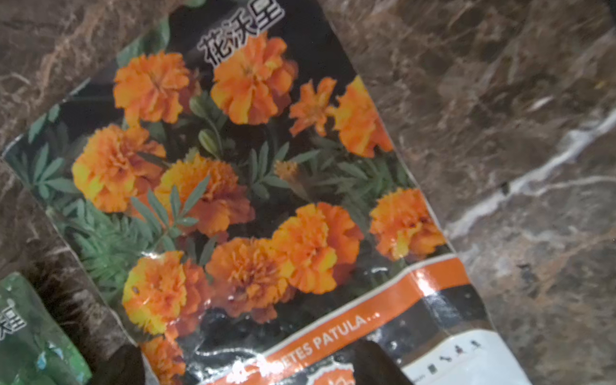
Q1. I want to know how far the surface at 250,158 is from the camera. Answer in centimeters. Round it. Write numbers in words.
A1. Eleven centimetres

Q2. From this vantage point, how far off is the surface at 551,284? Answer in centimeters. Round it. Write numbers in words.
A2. Twelve centimetres

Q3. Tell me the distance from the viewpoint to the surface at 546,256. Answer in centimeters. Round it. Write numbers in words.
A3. Twelve centimetres

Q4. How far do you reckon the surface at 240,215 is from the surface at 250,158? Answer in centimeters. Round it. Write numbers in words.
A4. Two centimetres

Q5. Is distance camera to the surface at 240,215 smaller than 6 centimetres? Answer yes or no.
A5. No

